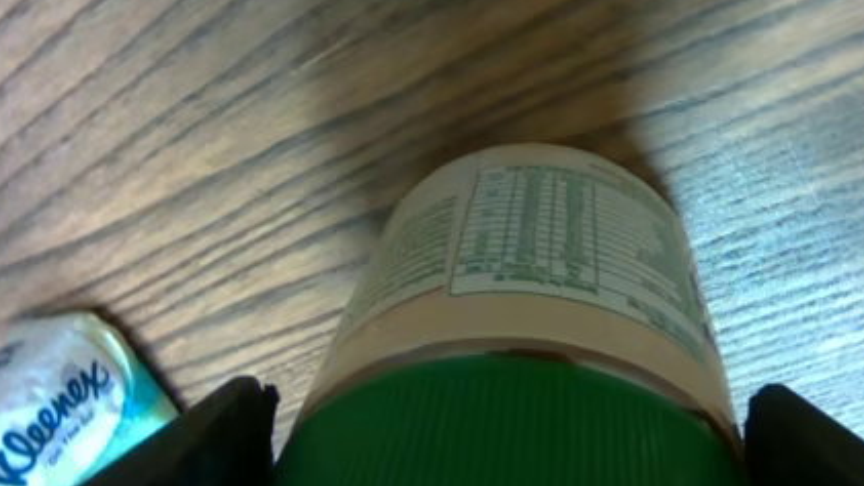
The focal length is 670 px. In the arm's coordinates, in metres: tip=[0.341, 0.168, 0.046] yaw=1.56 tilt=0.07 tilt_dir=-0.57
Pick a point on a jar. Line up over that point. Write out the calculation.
Jar: at (544, 267)
Going straight down, the gripper lands at: (538, 216)
Error right in the image ≈ 0.003 m
Error up in the image ≈ 0.020 m (as if seen from straight overhead; perspective puts the point's pixel below the landing spot)
Image right, in the arm's axes = (cos(yaw), sin(yaw)) = (cos(1.56), sin(1.56)) = (0.011, 1.000)
Image up, in the arm's axes = (-sin(yaw), cos(yaw)) = (-1.000, 0.011)
Move = error right × image right + error up × image up = 0.003 × (0.011, 1.000) + 0.020 × (-1.000, 0.011) = (-0.020, 0.003) m
New position = tip + move = (0.341, 0.168) + (-0.020, 0.003) = (0.321, 0.171) m
Distance to move = √((-0.020)² + 0.003²) = 0.02022 m
Lined up before moving (within 0.02 m)? 0.02022 ≥ 0.02, so no
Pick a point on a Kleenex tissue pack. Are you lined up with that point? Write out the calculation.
Kleenex tissue pack: at (19, 419)
Going straight down, the gripper lands at: (538, 216)
Error right in the image ≈ -0.105 m
Error up in the image ≈ -0.033 m
Image right, in the arm's axes = (cos(yaw), sin(yaw)) = (cos(1.56), sin(1.56)) = (0.011, 1.000)
Image up, in the arm's axes = (-sin(yaw), cos(yaw)) = (-1.000, 0.011)
Move = error right × image right + error up × image up = -0.105 × (0.011, 1.000) + (-0.033) × (-1.000, 0.011) = (0.032, -0.105) m
New position = tip + move = (0.341, 0.168) + (0.032, -0.105) = (0.373, 0.063) m
Distance to move = √(0.032² + (-0.105)²) = 0.110 m
Lined up (within 0.02 m)? 0.110 ≥ 0.02, so no
